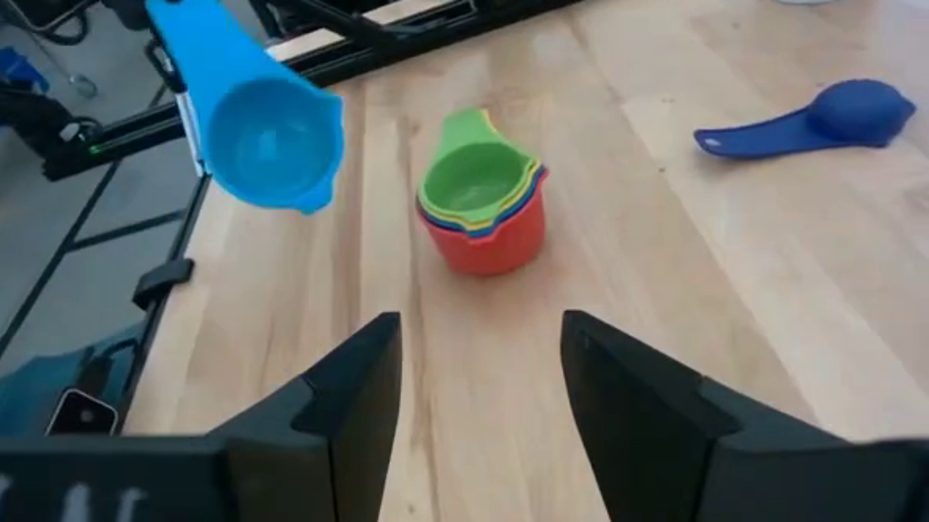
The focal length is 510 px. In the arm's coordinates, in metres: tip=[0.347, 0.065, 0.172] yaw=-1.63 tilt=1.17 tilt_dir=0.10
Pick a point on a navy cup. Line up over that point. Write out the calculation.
Navy cup: pixel (822, 120)
Going straight down, the gripper lands: below the picture
Offset right in the picture ≈ 0.204 m
Offset up in the picture ≈ 0.231 m
Picture right, in the arm's axes = (cos(yaw), sin(yaw)) = (cos(-1.63), sin(-1.63)) = (-0.059, -0.998)
Picture up, in the arm's axes = (-sin(yaw), cos(yaw)) = (0.998, -0.059)
Move = offset right × picture right + offset up × picture up = 0.204 × (-0.059, -0.998) + 0.231 × (0.998, -0.059) = (0.219, -0.217) m
New position = tip + move = (0.347, 0.065) + (0.219, -0.217) = (0.566, -0.152) m
Length of the move = √(0.219² + (-0.217)²) = 0.308 m
Lined up before the move (within 0.02 m)? 0.308 ≥ 0.02, so no
